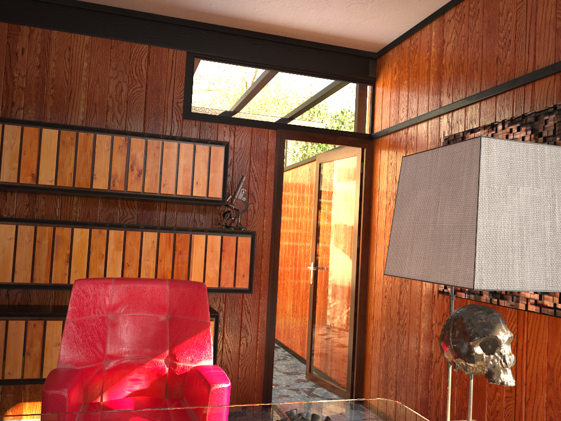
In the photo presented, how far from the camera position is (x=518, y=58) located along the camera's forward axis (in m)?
2.41

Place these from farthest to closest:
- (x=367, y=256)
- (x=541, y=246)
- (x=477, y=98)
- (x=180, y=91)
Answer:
1. (x=367, y=256)
2. (x=180, y=91)
3. (x=477, y=98)
4. (x=541, y=246)

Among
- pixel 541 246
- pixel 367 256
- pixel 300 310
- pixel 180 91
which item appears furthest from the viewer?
pixel 300 310

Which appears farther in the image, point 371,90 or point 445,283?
point 371,90

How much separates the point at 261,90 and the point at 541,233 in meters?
2.83

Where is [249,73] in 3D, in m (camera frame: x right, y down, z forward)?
(-0.21, -0.95, 3.54)

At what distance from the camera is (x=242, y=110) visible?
11.5ft

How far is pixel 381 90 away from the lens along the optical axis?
146 inches

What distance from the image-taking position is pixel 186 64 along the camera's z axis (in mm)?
3399

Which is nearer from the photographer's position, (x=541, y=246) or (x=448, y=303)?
(x=541, y=246)

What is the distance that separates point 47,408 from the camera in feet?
5.20

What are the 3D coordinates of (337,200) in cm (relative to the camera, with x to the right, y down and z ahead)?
(46, -8, 407)

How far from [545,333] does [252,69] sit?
2433 mm

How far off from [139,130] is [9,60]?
0.85 metres

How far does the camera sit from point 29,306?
298 centimetres

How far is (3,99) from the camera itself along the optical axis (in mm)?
3056

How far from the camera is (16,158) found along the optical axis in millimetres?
2776

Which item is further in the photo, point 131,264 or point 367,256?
point 367,256

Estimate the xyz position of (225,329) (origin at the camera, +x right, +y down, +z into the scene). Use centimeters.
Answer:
(-37, 80, 340)

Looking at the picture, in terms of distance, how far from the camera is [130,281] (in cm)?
223

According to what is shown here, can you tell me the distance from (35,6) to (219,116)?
1286 mm

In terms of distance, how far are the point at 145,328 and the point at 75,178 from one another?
1.12 m

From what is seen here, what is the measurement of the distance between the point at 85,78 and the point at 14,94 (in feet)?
1.39
